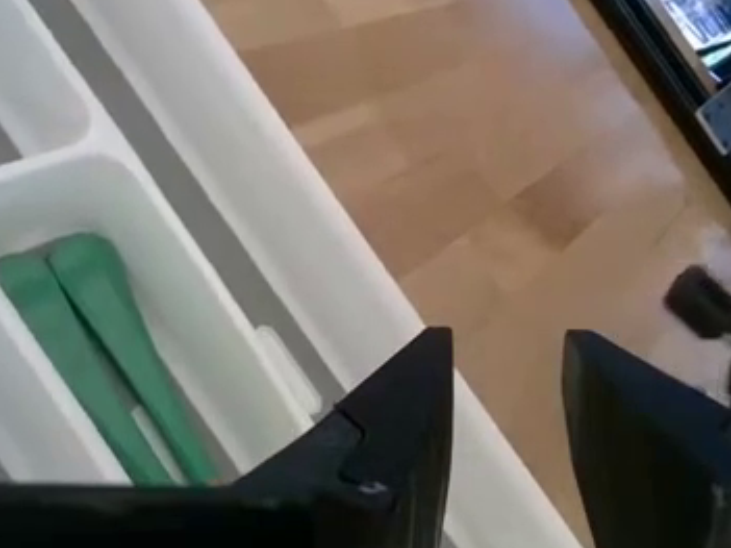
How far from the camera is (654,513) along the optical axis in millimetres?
68

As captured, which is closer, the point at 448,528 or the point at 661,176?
the point at 448,528

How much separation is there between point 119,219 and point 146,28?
0.089 metres

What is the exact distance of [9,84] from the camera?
247mm

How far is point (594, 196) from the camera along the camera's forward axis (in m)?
0.485

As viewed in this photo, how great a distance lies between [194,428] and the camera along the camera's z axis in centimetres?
25.1

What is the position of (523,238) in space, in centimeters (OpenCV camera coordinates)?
(10.0, -2.2, 41.7)

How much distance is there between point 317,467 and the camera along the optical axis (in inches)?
2.51

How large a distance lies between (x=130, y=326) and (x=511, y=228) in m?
0.246

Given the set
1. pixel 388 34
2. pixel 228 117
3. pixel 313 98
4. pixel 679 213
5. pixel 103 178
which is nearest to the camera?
pixel 103 178

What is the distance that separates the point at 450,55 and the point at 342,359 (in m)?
0.256

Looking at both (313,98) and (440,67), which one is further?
(440,67)

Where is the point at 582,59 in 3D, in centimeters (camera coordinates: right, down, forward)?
(18.9, -18.7, 56.5)

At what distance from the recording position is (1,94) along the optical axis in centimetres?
25.0

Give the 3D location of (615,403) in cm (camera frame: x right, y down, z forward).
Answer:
(2.9, 1.5, 7.6)

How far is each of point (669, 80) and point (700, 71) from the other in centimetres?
8.7

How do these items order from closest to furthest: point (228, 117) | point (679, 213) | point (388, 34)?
point (228, 117) → point (388, 34) → point (679, 213)

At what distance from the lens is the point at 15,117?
0.824 ft

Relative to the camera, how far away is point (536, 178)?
453mm

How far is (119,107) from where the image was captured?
0.943ft

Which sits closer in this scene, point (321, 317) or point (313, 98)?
point (321, 317)

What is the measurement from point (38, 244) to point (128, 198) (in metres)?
0.034

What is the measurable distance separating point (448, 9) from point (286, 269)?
0.281 meters
